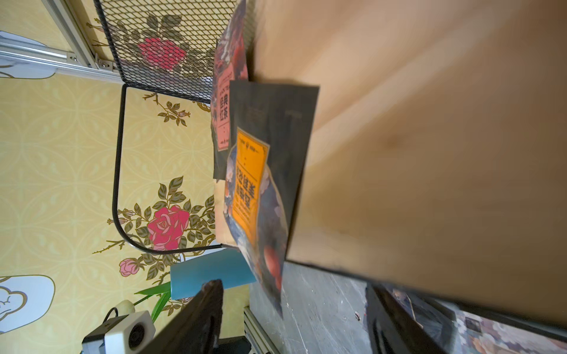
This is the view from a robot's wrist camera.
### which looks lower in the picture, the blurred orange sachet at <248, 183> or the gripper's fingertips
the gripper's fingertips

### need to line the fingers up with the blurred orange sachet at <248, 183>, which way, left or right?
left

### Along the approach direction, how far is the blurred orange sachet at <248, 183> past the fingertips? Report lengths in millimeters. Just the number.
20

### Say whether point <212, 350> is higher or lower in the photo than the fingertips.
lower

